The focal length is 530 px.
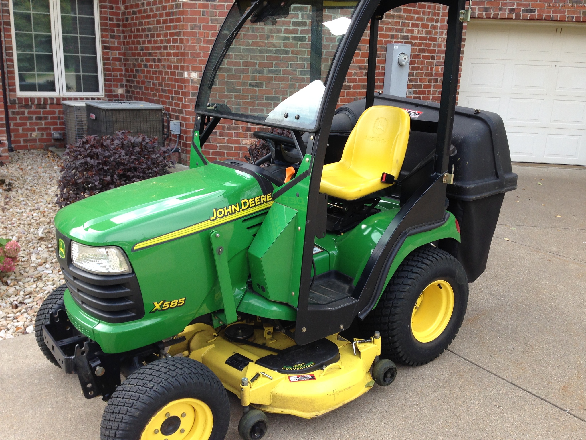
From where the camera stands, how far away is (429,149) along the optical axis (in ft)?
11.3

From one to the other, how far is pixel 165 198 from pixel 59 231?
0.49 metres

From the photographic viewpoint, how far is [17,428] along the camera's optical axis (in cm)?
259

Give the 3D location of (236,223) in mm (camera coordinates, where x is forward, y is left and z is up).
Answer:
(2455, 263, -17)

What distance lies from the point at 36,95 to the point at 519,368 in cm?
765

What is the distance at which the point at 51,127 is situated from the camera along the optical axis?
26.8 ft

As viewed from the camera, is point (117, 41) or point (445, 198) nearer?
point (445, 198)

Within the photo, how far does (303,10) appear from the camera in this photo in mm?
2635

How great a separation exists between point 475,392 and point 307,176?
1.63 meters

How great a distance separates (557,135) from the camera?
8664 millimetres

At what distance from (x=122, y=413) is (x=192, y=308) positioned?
1.69 ft

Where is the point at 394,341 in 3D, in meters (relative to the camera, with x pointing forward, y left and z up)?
(2.96, -0.57, -0.68)

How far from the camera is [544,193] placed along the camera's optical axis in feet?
23.2

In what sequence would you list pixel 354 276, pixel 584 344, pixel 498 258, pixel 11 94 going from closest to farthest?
pixel 354 276 → pixel 584 344 → pixel 498 258 → pixel 11 94

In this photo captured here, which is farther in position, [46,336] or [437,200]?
[437,200]

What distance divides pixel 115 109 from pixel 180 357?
5174 mm

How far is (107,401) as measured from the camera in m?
2.41

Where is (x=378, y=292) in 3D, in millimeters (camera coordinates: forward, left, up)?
(2809, -455, -385)

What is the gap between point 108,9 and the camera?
8.23 m

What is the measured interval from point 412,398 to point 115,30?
24.9 ft

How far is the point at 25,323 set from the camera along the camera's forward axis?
3.56m

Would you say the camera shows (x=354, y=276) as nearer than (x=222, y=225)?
No

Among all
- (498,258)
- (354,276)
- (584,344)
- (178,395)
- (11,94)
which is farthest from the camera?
(11,94)
